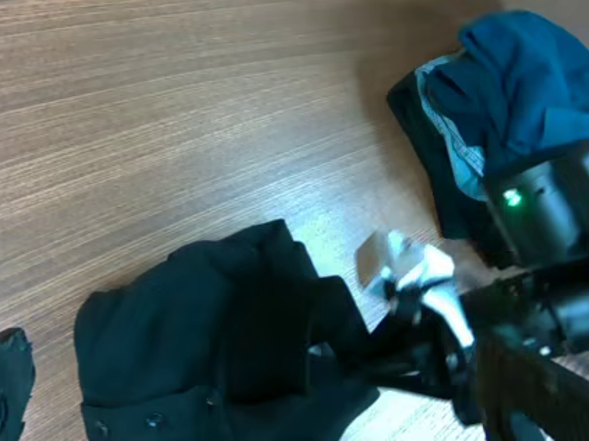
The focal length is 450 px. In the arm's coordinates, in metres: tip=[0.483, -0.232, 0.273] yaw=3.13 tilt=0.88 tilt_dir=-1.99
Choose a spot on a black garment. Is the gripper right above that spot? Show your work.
Black garment: at (203, 370)
Spot straight below the gripper: (90, 346)
Gap right in the picture ≈ 0.083 m
Gap up in the picture ≈ -0.016 m
Picture right, in the arm's axes = (cos(yaw), sin(yaw)) = (cos(3.13), sin(3.13)) = (-1.000, 0.012)
Picture up, in the arm's axes = (-sin(yaw), cos(yaw)) = (-0.012, -1.000)
Move = gap right × picture right + gap up × picture up = 0.083 × (-1.000, 0.012) + (-0.016) × (-0.012, -1.000) = (-0.083, 0.017) m
New position = tip + move = (0.483, -0.232) + (-0.083, 0.017) = (0.400, -0.215) m
Distance to move = √((-0.083)² + 0.017²) = 0.085 m
Lined up (within 0.02 m)? 0.085 ≥ 0.02, so no
